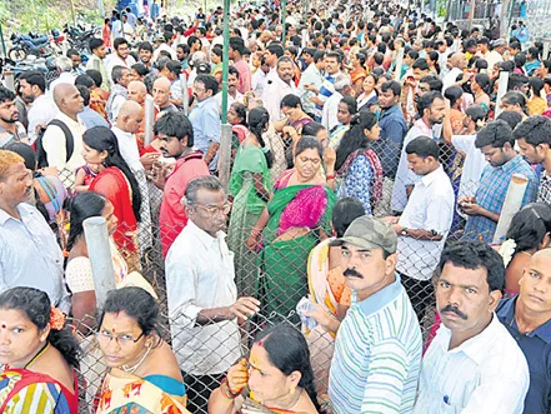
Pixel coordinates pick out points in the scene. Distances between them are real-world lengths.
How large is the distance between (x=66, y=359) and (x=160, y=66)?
5676mm

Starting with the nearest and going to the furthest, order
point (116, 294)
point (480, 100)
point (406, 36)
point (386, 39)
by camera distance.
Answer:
point (116, 294)
point (480, 100)
point (386, 39)
point (406, 36)

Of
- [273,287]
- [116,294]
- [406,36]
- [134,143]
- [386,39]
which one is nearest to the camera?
[116,294]

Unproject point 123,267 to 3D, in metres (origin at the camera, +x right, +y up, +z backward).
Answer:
(-0.80, -0.32, -2.80)

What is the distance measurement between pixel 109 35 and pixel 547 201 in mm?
11941

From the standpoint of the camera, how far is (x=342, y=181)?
4.22m

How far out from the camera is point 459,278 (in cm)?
187

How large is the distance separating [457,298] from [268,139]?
3084 mm

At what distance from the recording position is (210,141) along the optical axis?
17.8 ft

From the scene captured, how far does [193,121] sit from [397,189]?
2173mm

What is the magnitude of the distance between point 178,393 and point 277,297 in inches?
55.9

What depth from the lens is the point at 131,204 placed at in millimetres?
3630

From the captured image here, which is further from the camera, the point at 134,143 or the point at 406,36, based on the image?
the point at 406,36

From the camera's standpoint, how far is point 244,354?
3038 millimetres

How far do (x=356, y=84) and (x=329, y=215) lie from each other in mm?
5072

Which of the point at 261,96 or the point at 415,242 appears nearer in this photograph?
the point at 415,242

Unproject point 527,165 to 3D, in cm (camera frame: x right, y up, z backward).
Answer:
(177, 29, -372)

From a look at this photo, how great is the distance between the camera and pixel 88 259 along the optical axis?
270 cm

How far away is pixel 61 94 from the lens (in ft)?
15.2

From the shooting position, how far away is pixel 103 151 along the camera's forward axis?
11.5ft

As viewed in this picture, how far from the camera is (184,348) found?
105 inches

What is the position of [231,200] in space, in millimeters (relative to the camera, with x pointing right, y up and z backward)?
(-341, 48, -4141)

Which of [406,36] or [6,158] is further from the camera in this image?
[406,36]
